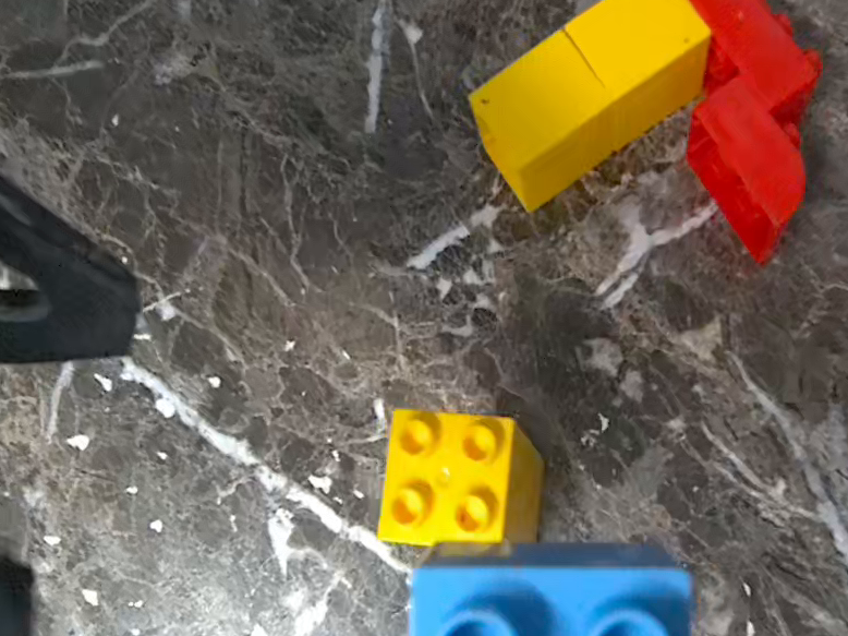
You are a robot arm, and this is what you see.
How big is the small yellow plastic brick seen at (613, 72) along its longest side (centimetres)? It measures roughly 8.1 cm.
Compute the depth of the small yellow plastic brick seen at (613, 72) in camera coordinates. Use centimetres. Roughly 24.4 cm.
